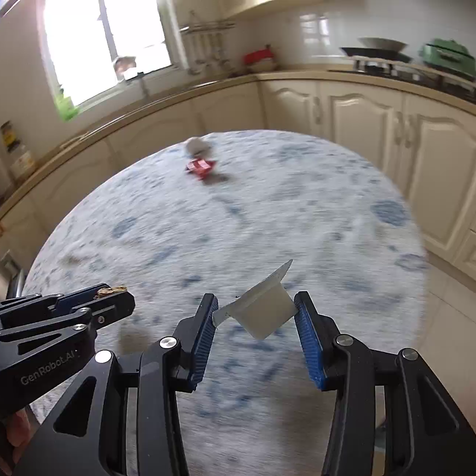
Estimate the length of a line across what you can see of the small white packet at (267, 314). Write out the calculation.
Actual size ≈ 2.5 cm
Edge pixels: (250, 288), (277, 329)
Size in the image = sqrt((277 - 250)^2 + (329 - 288)^2) = 49 px
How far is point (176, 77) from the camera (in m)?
1.19
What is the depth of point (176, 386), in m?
0.06
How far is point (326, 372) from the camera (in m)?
0.06
